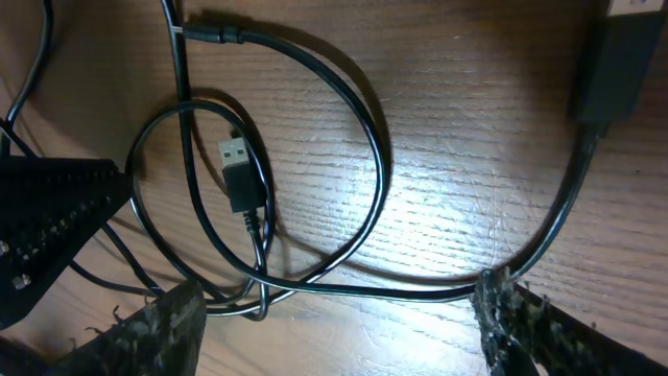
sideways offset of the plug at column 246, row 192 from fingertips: Left 3.9 cm.
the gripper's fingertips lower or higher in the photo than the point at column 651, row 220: Lower.
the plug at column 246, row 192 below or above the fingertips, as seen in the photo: Above.
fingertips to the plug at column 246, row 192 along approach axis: 6.9 cm.
